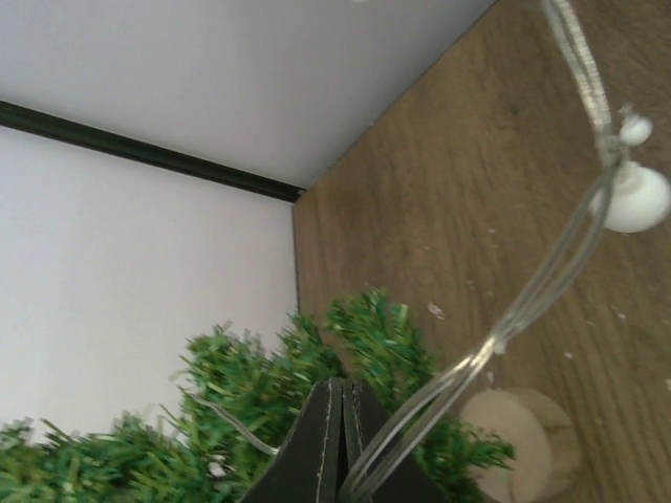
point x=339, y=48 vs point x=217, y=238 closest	point x=339, y=48
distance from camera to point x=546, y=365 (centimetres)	39.4
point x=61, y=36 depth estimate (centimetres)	57.3
